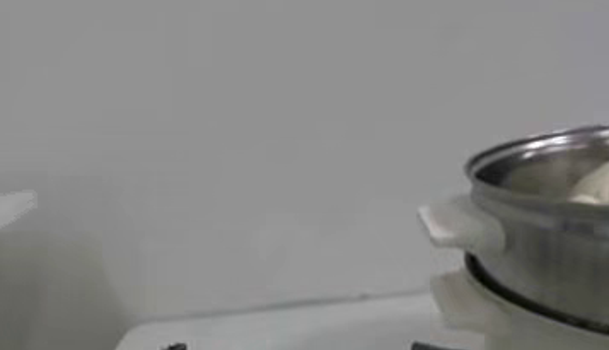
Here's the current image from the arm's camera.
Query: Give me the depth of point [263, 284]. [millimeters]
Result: 753 mm or so.
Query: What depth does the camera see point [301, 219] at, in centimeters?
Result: 73.4 cm.
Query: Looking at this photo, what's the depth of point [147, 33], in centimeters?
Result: Roughly 68.7 cm.
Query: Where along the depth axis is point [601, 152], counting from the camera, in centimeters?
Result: That's 51.1 cm.
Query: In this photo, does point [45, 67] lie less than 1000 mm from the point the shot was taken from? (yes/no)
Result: Yes.
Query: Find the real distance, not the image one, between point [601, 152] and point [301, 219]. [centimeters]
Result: Roughly 35.6 cm in a straight line.
